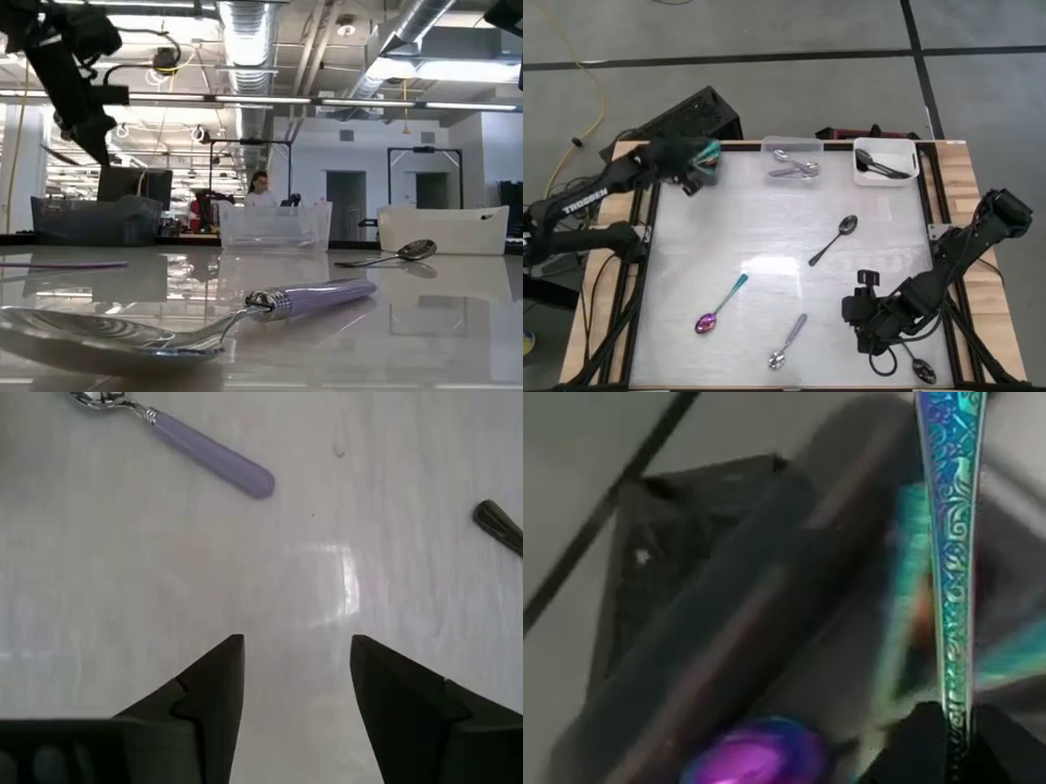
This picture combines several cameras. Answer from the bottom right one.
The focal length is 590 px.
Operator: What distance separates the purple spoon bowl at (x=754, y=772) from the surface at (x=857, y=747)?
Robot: 47 mm.
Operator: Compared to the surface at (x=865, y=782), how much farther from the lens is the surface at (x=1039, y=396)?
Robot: 194 mm.
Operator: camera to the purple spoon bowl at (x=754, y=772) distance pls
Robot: 266 mm.
